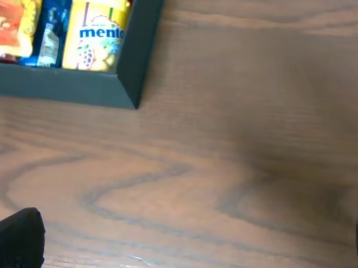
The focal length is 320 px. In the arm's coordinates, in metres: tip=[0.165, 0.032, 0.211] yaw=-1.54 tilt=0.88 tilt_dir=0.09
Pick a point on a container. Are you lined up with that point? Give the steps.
Container: pixel (43, 86)
Where the gripper would land, going straight down: (213, 257)
Gap right in the image ≈ -0.170 m
Gap up in the image ≈ 0.158 m
Image right, in the arm's axes = (cos(yaw), sin(yaw)) = (cos(-1.54), sin(-1.54)) = (0.031, -1.000)
Image up, in the arm's axes = (-sin(yaw), cos(yaw)) = (1.000, 0.031)
Move = gap right * image right + gap up * image up = -0.170 * (0.031, -1.000) + 0.158 * (1.000, 0.031) = (0.153, 0.175) m
New position = tip + move = (0.165, 0.032) + (0.153, 0.175) = (0.318, 0.207) m
Distance to move = sqrt(0.153^2 + 0.175^2) = 0.232 m
Lined up (within 0.02 m)? 0.232 >= 0.02, so no
